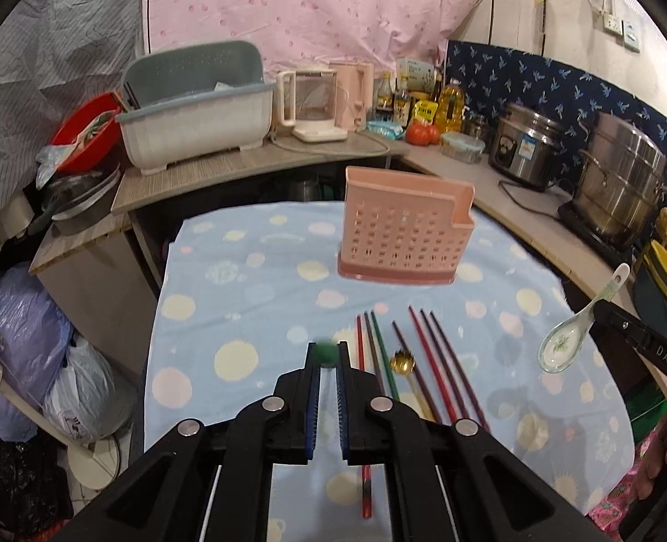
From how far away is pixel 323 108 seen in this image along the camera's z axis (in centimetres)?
88.6

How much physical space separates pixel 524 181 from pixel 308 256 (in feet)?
2.580

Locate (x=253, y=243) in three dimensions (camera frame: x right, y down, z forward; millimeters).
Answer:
(-134, -47, 452)

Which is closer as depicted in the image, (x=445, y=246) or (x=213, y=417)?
(x=213, y=417)

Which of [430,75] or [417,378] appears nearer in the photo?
[417,378]

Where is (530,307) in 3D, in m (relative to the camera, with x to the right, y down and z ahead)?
(0.331, 0.058, 0.376)

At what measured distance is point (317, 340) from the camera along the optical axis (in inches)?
12.54

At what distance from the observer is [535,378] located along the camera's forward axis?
0.278 metres

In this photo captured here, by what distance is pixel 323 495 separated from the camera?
0.186m

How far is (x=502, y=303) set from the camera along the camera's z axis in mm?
382

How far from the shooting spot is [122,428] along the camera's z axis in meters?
0.670

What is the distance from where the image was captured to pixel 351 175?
1.169ft

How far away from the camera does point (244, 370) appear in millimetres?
279

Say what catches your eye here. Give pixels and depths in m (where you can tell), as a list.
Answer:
- gold spoon [402, 362]: 0.288 m
- rice cooker [525, 144]: 0.651 m
- steel steamer pot [619, 180]
- pink perforated holder [403, 232]: 0.350 m
- dish tub [192, 117]: 0.504 m
- kettle [313, 108]

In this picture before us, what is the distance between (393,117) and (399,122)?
33 millimetres

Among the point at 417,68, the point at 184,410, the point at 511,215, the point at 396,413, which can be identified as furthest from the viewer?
the point at 417,68

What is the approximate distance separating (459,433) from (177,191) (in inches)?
23.90

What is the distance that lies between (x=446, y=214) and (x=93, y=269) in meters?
0.792
